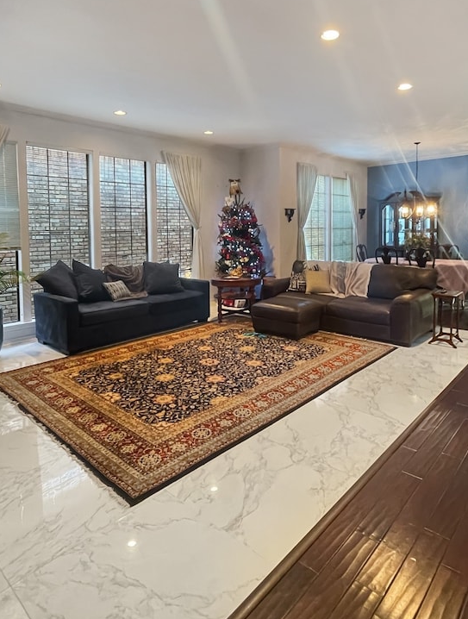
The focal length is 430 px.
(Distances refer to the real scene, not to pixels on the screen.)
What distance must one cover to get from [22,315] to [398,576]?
5249mm

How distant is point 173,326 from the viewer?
19.5 feet

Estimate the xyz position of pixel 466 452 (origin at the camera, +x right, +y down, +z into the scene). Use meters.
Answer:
(1.48, 0.91, 2.71)

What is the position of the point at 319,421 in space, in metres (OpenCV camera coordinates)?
(0.62, 0.81, 3.12)

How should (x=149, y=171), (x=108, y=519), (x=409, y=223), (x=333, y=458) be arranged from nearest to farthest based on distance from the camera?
(x=108, y=519)
(x=333, y=458)
(x=149, y=171)
(x=409, y=223)

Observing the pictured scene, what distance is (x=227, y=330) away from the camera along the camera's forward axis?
577 centimetres

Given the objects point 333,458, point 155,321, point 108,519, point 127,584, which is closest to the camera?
point 127,584

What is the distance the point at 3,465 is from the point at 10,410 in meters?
0.87

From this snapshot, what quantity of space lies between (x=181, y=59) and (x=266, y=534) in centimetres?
375

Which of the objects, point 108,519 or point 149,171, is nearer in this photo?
point 108,519

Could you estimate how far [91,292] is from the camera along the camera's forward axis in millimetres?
5438

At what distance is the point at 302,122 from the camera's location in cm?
609

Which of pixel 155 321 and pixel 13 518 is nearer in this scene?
pixel 13 518

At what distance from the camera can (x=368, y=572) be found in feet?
5.84

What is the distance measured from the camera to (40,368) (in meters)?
4.36

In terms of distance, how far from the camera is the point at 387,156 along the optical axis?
357 inches

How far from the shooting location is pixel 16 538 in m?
2.02

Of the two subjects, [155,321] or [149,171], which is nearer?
[155,321]

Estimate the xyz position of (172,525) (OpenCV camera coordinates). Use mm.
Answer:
(-294, 1041, 2085)

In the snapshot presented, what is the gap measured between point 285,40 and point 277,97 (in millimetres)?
1528

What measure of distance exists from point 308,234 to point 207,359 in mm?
5211

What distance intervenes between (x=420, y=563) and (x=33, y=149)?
591 centimetres

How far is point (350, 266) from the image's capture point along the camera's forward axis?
20.0ft
